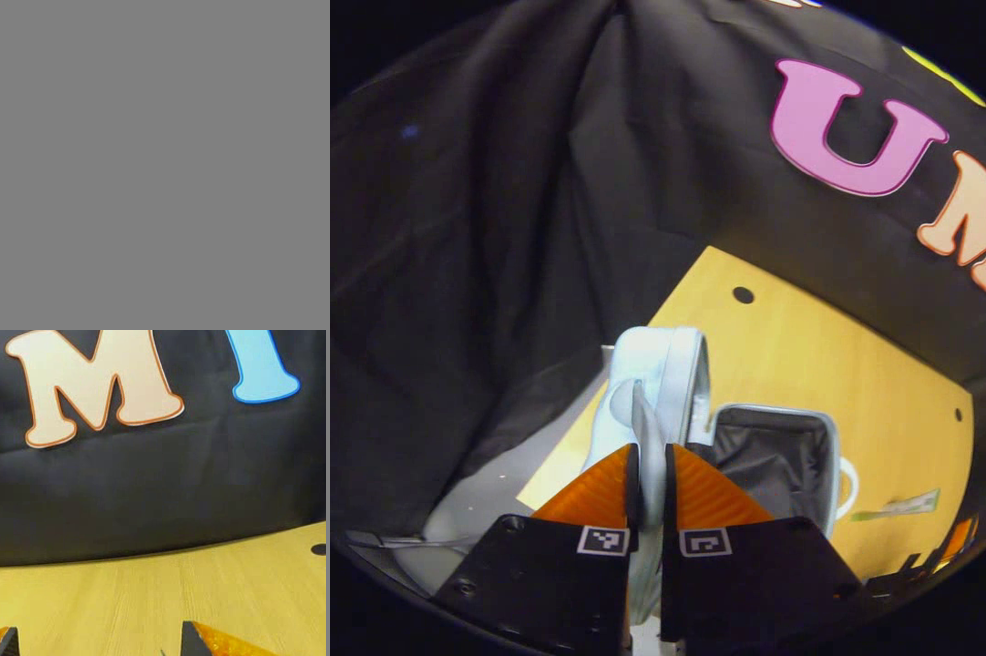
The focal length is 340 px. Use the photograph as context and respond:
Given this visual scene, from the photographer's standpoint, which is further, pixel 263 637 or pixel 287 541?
pixel 287 541

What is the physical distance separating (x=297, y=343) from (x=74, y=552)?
78.8cm

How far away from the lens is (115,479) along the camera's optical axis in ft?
2.343

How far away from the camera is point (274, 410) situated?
717 millimetres

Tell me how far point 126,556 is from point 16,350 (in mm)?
604

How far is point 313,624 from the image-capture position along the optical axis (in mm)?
433

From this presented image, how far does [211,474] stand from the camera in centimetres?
73.6

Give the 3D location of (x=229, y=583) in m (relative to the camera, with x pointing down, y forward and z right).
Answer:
(0.191, 0.601, 0.131)

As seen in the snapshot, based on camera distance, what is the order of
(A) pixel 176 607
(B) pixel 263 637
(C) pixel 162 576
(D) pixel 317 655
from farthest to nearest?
1. (C) pixel 162 576
2. (A) pixel 176 607
3. (B) pixel 263 637
4. (D) pixel 317 655

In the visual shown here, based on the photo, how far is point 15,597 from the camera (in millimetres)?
605

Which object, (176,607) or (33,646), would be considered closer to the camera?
(33,646)

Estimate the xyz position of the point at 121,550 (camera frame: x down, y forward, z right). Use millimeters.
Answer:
(152, 758, -94)

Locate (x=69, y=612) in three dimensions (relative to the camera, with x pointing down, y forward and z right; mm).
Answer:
(250, 550, -161)

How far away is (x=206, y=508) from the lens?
2.468 feet

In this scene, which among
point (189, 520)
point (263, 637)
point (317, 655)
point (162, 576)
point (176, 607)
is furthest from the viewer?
point (189, 520)

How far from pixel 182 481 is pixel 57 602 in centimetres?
39.3

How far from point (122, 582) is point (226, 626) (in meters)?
0.257

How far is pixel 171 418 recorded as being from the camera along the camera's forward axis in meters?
0.704

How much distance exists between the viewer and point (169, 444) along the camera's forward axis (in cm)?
71.2

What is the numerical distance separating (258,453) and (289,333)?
34.9 centimetres

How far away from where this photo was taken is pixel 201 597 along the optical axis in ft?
1.872

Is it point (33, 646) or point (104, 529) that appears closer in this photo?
point (33, 646)

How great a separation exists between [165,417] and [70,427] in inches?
8.16
